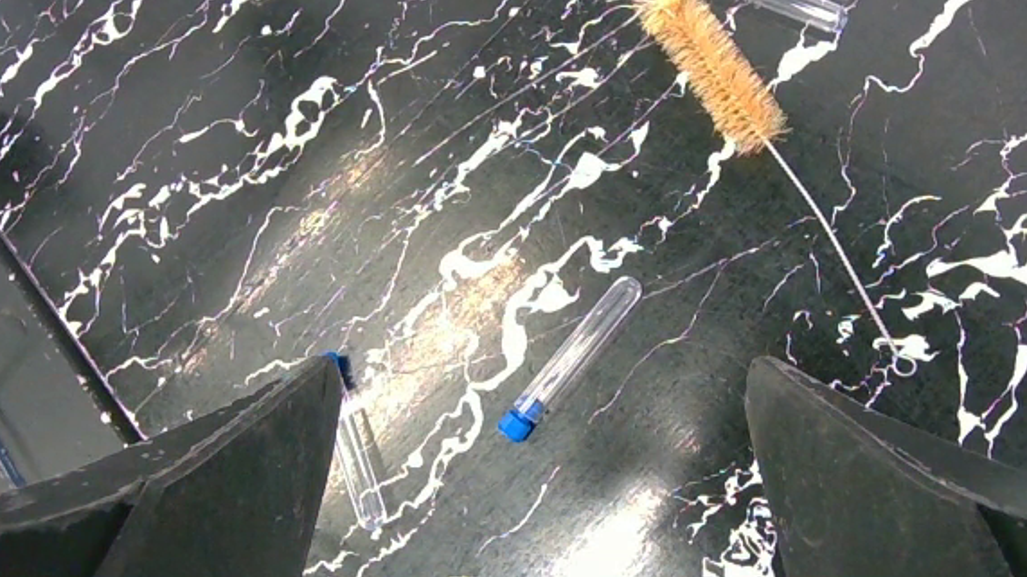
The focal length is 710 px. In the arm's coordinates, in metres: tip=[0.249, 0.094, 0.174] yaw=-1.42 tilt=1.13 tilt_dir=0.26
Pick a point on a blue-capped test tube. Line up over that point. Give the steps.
Blue-capped test tube: at (599, 326)
Where the gripper would land: (629, 416)
Gap right in the picture ≈ -0.011 m
Gap up in the picture ≈ 0.040 m
Picture right, in the arm's axes = (cos(yaw), sin(yaw)) = (cos(-1.42), sin(-1.42)) = (0.150, -0.989)
Picture up, in the arm's axes = (-sin(yaw), cos(yaw)) = (0.989, 0.150)
Move = gap right × picture right + gap up × picture up = -0.011 × (0.150, -0.989) + 0.040 × (0.989, 0.150) = (0.038, 0.017) m
Target = tip + move = (0.249, 0.094) + (0.038, 0.017) = (0.287, 0.111) m
Distance to move = √(0.038² + 0.017²) = 0.042 m
Already lined up (within 0.02 m)? 0.042 ≥ 0.02, so no
